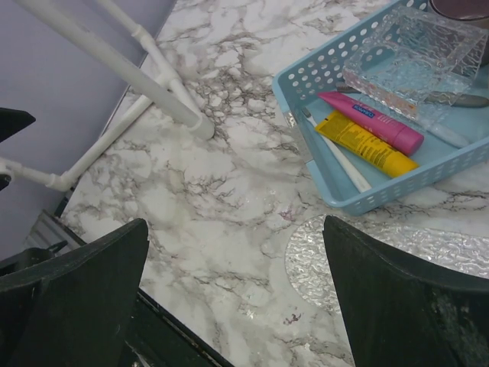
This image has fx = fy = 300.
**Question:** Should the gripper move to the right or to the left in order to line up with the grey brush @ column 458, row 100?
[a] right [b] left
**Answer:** a

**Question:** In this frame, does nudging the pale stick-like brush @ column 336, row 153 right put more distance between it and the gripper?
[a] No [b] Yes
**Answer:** b

